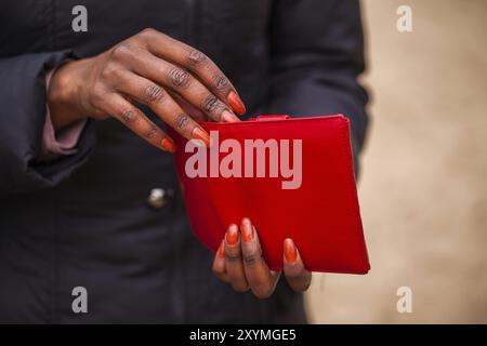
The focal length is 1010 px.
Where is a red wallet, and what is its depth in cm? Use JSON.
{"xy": [277, 188], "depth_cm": 80.6}
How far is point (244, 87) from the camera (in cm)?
96.6
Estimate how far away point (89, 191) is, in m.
0.932
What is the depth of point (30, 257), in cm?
93.3
